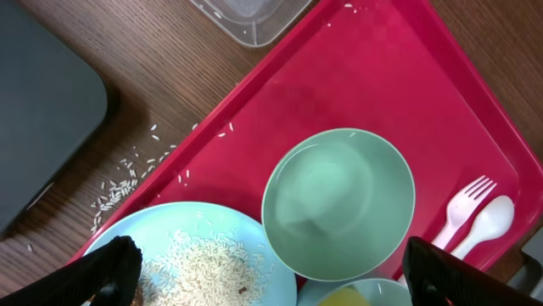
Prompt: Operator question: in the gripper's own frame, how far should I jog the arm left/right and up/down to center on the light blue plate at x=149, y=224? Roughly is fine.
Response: Left: 100 millimetres; down: 79 millimetres.

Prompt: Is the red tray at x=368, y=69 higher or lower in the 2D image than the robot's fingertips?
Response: Higher.

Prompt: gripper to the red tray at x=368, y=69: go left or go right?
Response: Right.

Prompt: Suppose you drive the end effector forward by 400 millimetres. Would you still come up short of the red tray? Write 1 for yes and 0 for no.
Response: 0

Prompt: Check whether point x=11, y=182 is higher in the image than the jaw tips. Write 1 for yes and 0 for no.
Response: 1.

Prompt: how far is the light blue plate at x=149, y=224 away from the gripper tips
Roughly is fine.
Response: 165 millimetres.

